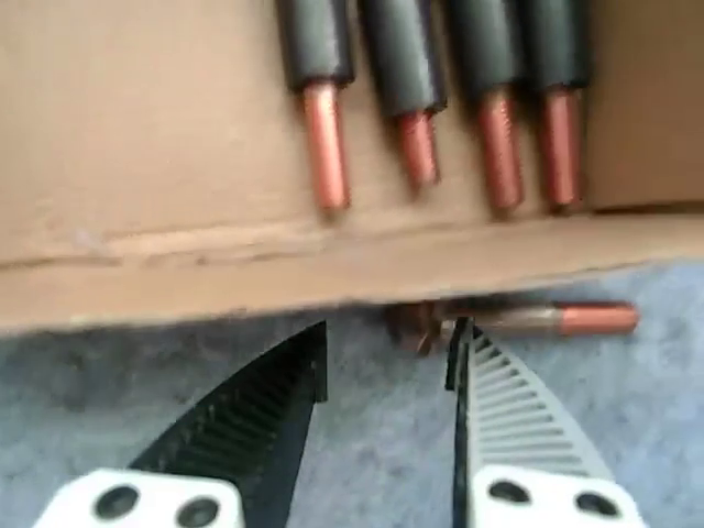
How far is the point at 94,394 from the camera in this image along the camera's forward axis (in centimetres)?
12.4

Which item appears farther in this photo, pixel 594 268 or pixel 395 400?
pixel 395 400

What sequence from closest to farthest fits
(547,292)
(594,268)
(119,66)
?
(594,268), (119,66), (547,292)

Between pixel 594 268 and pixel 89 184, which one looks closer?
pixel 594 268

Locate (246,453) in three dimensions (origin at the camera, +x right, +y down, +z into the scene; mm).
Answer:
(-16, 33, 85)

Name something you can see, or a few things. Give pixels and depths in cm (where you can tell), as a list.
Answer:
- loose bolt (528,319): 13.7 cm
- cardboard box (329,271)
- grey carpet (363,440): 13.7 cm

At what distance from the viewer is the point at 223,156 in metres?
0.123

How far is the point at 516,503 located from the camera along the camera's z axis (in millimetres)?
74

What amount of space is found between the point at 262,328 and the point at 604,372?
0.328ft

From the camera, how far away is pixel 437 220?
13.3cm

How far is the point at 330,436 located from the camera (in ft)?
0.443

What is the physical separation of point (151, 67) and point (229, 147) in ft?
0.083

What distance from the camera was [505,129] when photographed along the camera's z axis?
0.409 feet

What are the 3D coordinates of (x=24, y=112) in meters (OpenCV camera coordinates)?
(-0.073, -0.033, 0.115)

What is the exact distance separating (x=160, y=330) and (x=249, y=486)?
0.059m

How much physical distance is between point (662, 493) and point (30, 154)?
20.1cm

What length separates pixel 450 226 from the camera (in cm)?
13.3

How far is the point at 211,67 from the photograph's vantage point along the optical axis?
121 mm
